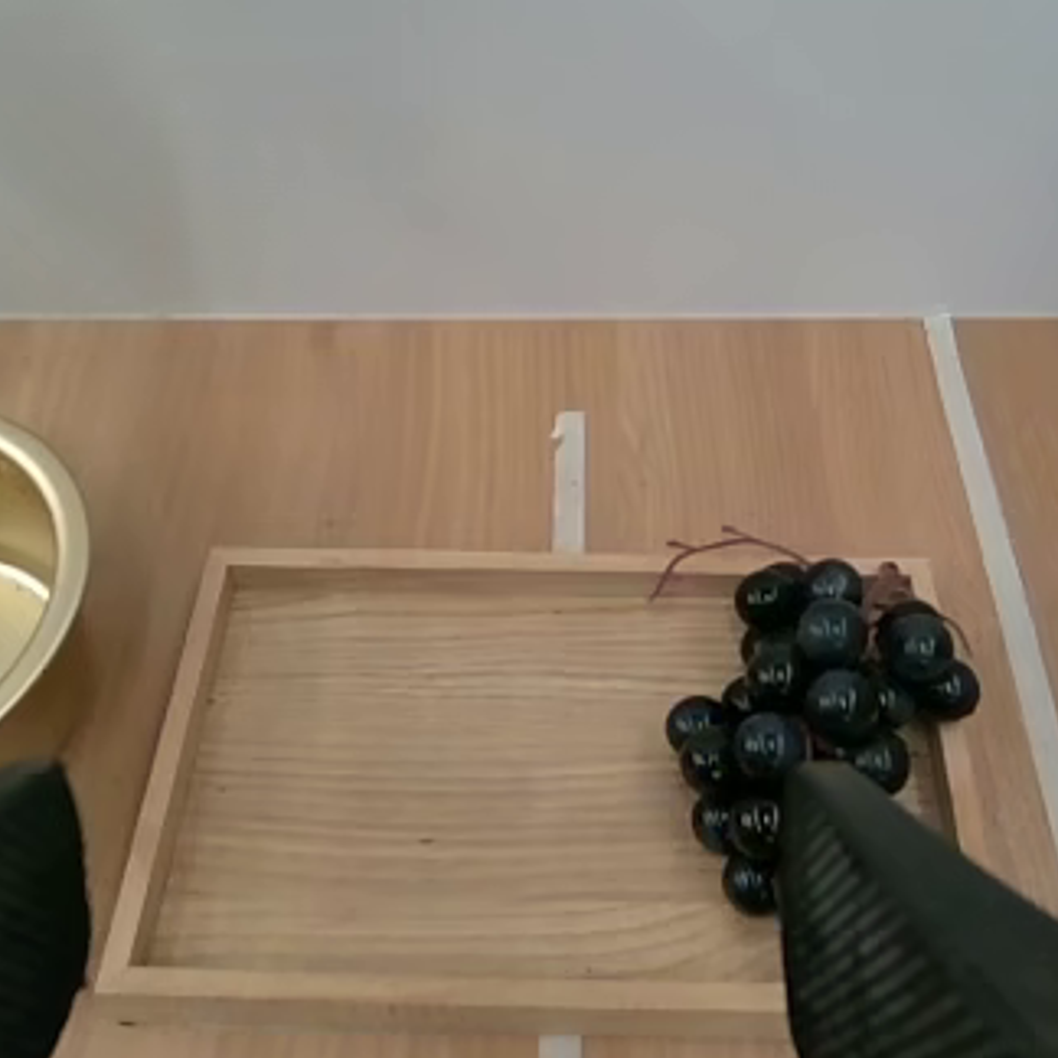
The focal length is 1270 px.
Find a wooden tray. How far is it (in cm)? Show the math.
Pixel: (416, 817)
Edge pixels: (438, 1027), (446, 557)
Apparent size = √((446 − 438)² + (1027 − 557)²) = 470 px
True size ≈ 16.0 cm
Depth = focal length × true size / apparent size = 1270 × 16.0 / 470 = 43.2 cm
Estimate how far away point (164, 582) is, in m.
0.48
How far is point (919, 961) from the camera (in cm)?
8.2
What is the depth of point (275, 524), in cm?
50.1
